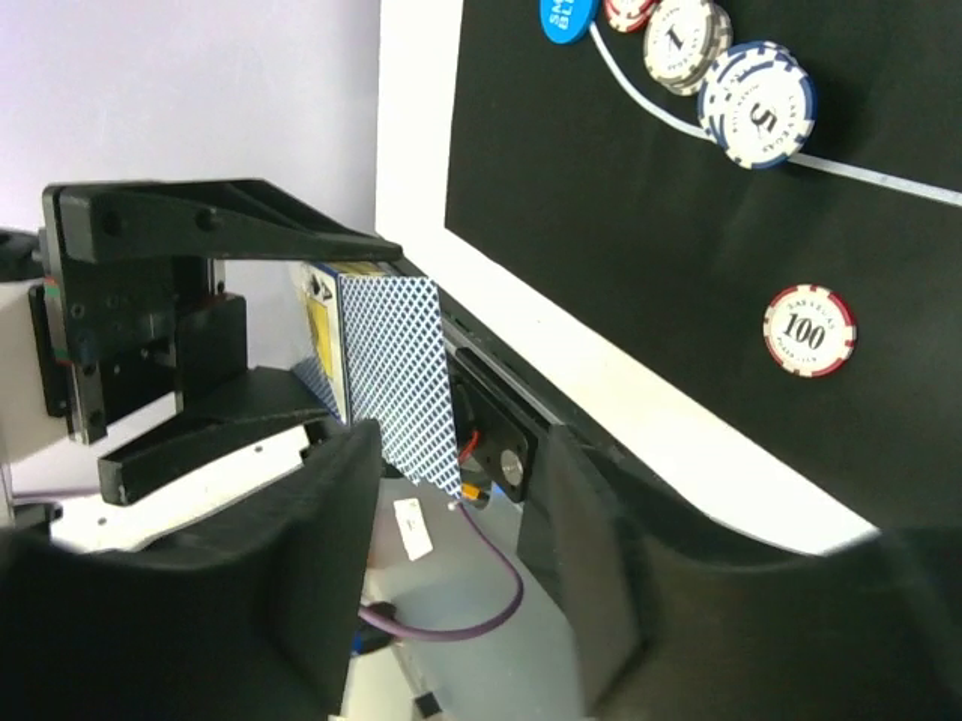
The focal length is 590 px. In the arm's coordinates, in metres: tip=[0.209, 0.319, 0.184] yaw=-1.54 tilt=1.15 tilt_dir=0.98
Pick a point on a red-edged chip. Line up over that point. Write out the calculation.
Red-edged chip: at (809, 329)
Spot straight below the gripper: (869, 339)
Gap right in the picture ≈ -0.023 m
Gap up in the picture ≈ -0.001 m
Picture right, in the arm's axes = (cos(yaw), sin(yaw)) = (cos(-1.54), sin(-1.54)) = (0.031, -1.000)
Picture up, in the arm's axes = (-sin(yaw), cos(yaw)) = (1.000, 0.031)
Move = gap right × picture right + gap up × picture up = -0.023 × (0.031, -1.000) + (-0.001) × (1.000, 0.031) = (-0.002, 0.023) m
Target = tip + move = (0.209, 0.319) + (-0.002, 0.023) = (0.207, 0.342) m
Length of the move = √((-0.002)² + 0.023²) = 0.023 m
Lined up before moving (within 0.02 m)? 0.023 ≥ 0.02, so no
